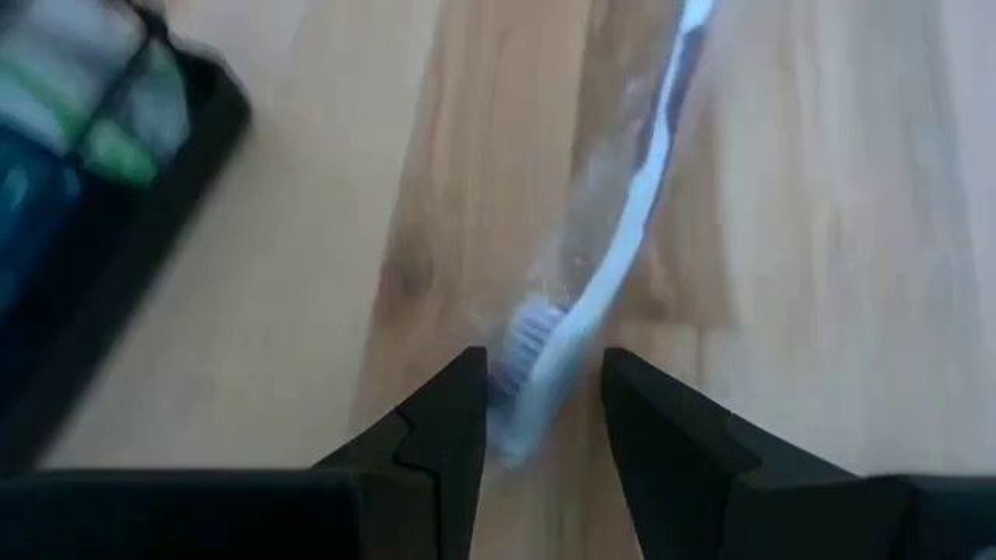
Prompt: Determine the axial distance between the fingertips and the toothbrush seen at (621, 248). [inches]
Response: 0.8 inches in the pointing direction.

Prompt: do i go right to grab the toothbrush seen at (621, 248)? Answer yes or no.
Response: yes

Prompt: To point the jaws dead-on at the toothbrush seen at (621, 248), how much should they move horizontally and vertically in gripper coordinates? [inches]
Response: Move the gripper 0.7 inches right and 0.8 inches up.

